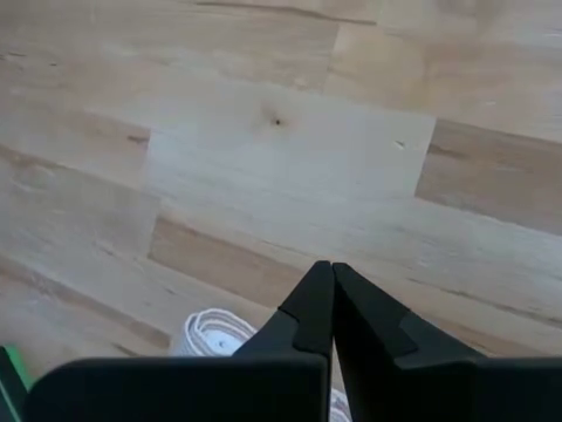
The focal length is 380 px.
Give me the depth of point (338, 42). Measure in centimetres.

21.9

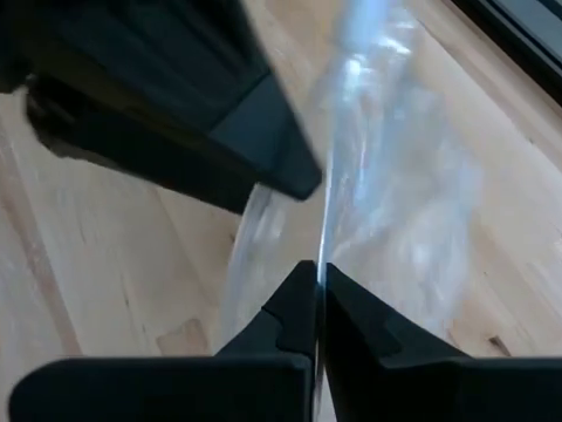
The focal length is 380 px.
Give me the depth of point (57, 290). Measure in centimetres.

25.8

